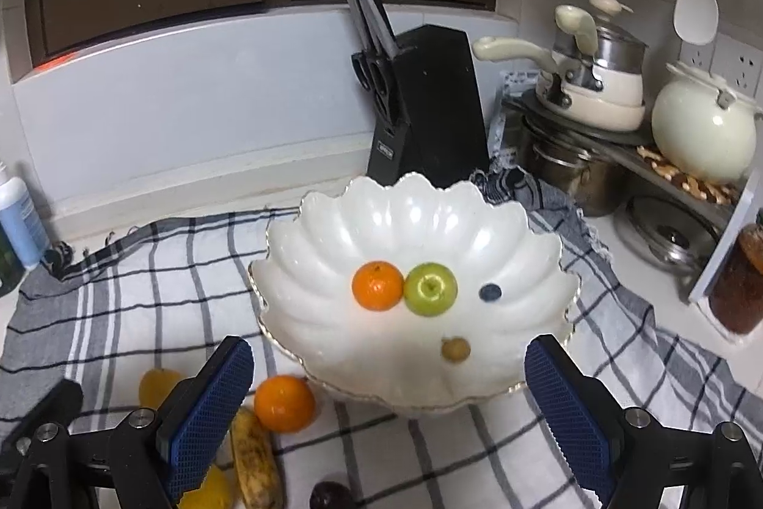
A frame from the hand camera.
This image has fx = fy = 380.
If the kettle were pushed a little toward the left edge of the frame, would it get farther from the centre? no
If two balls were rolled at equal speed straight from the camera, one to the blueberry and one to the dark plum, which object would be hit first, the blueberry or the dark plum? the dark plum
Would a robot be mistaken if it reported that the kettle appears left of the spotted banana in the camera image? yes
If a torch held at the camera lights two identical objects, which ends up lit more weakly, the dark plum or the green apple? the green apple
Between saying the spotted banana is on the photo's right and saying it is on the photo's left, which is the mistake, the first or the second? the first
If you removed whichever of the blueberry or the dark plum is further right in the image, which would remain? the dark plum
